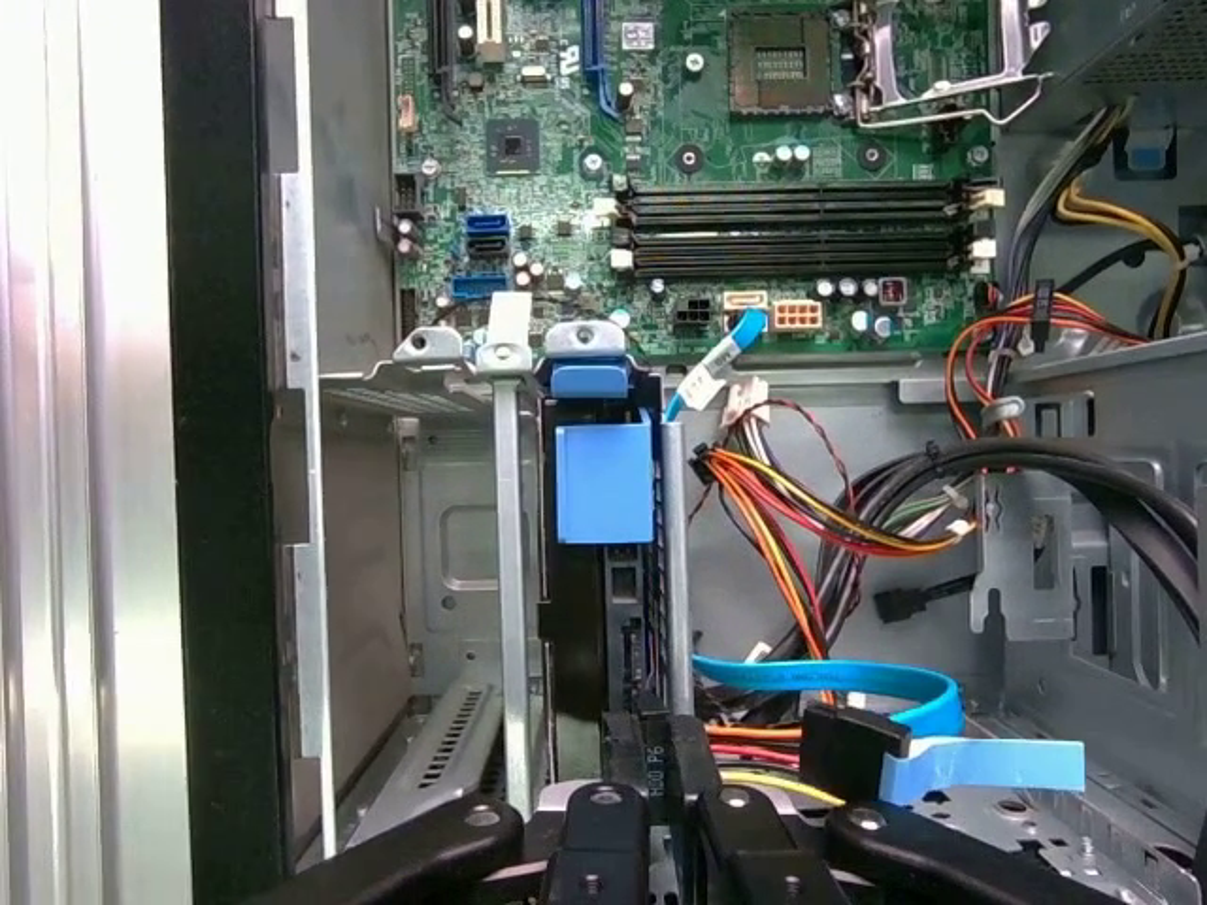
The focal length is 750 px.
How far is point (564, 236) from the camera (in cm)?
30.0
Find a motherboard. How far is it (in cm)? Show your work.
Location: (661, 168)
Opposite edges: (395, 181), (991, 181)
Size in pixels = 991 − 395 = 596 px
Physical size ≈ 23.4 cm
Distance = focal length × physical size ÷ size in pixels = 750 × 23.4 ÷ 596 = 29.4 cm
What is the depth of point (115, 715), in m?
0.321
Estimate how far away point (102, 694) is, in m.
0.320
